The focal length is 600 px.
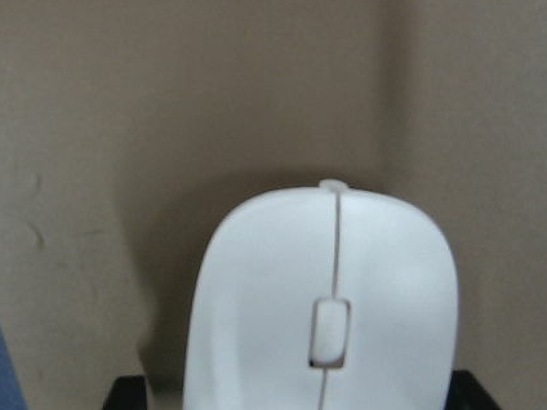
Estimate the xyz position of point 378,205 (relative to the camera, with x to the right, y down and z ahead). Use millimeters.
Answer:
(21, 0, 121)

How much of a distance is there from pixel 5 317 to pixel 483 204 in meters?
0.12

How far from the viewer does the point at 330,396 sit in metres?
0.13

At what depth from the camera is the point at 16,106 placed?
0.390 feet

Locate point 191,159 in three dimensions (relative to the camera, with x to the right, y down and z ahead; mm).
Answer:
(-18, -10, 127)

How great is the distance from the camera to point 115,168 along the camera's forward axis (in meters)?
0.13

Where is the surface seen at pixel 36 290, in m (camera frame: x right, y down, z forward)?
(-0.056, 0.020, 0.139)

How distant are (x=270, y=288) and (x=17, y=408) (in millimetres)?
82

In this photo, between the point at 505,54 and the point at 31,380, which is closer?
the point at 505,54

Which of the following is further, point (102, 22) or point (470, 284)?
point (470, 284)

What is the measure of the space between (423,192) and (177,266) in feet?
0.19

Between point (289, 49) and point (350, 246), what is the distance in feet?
0.14

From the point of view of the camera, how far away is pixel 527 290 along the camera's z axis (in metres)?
0.15

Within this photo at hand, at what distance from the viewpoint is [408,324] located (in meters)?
0.13

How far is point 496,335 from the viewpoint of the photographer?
156mm

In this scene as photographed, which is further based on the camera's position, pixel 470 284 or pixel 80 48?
pixel 470 284

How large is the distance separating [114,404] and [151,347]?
0.02 m

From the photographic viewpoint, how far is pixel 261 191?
0.433 ft

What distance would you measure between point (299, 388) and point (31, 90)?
8.3 centimetres

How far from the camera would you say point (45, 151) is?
12.4 cm

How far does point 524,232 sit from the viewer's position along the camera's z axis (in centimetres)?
14.2
